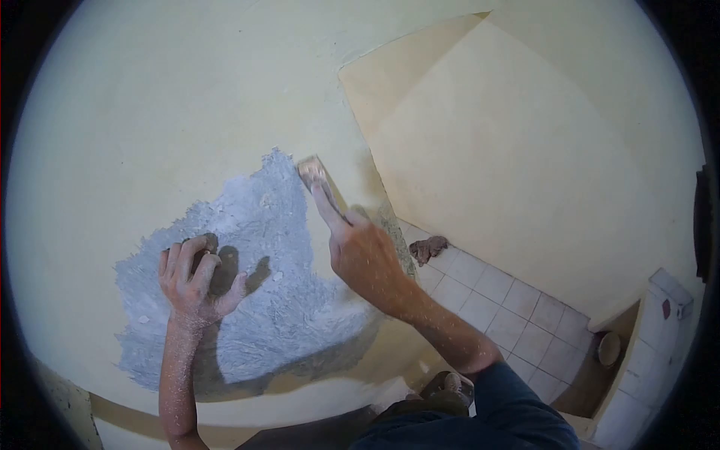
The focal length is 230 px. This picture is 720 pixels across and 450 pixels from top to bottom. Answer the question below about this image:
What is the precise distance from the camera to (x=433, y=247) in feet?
7.71

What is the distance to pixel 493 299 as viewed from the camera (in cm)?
183.3

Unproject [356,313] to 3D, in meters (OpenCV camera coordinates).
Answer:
(-0.010, 0.236, 0.575)

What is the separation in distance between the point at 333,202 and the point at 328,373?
0.63 metres

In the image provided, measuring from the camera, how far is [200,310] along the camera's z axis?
0.20m

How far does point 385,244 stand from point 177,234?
0.25m

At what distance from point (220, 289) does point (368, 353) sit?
705 mm

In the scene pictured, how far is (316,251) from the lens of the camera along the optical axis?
1.259 feet

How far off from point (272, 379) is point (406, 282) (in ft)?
1.51

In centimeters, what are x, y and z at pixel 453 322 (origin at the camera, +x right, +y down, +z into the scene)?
(12.5, 13.3, 27.3)

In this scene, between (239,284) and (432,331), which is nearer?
(239,284)

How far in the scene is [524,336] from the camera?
5.225 ft

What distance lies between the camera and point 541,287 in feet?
5.53

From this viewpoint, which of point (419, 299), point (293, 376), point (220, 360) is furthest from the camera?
point (293, 376)

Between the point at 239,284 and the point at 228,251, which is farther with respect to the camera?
the point at 228,251

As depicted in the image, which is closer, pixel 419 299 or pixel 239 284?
pixel 239 284

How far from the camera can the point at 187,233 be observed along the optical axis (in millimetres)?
217

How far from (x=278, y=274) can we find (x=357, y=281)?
15.2 centimetres

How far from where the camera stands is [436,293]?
2.19m

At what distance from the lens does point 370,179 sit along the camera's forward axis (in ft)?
1.31

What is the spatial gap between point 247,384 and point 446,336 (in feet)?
1.53

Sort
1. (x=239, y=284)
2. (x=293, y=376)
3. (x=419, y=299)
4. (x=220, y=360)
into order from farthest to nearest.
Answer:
(x=293, y=376)
(x=220, y=360)
(x=419, y=299)
(x=239, y=284)

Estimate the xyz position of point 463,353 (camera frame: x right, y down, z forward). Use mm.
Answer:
(148, 188, 272)
